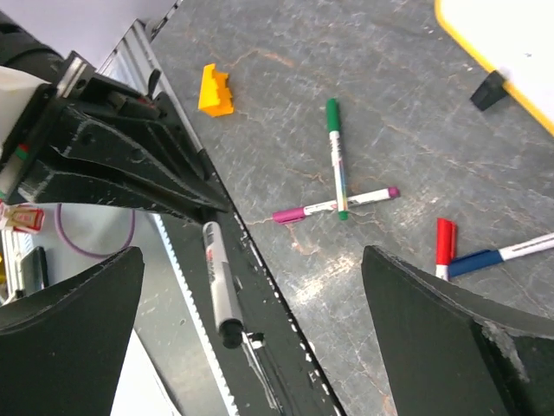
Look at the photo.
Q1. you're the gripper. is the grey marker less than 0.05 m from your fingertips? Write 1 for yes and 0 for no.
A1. 1

